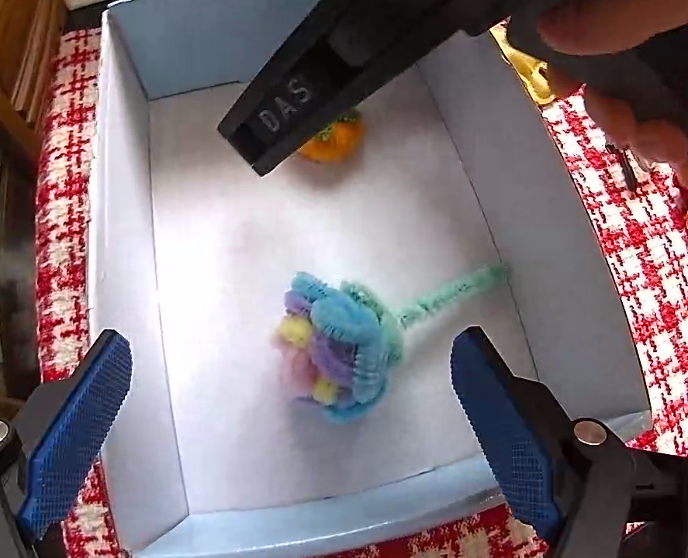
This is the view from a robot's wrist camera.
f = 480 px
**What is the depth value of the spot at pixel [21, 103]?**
420 mm.

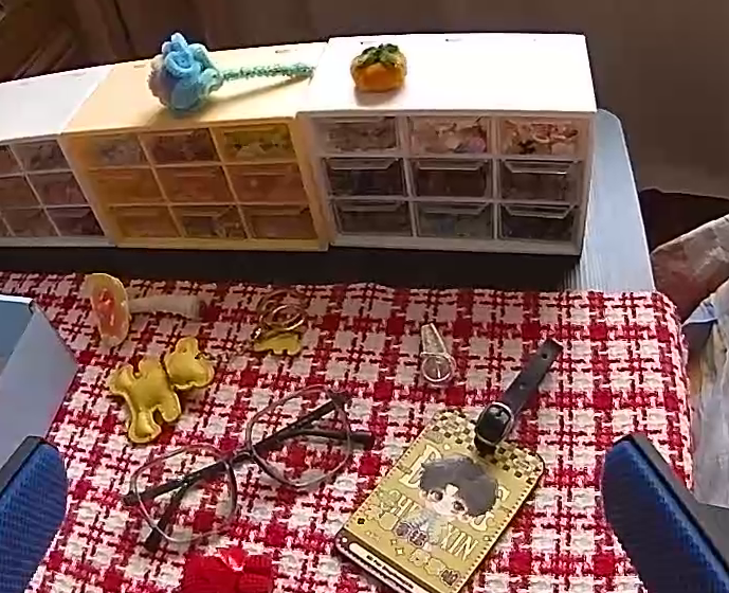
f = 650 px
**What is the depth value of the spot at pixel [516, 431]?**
348 mm.

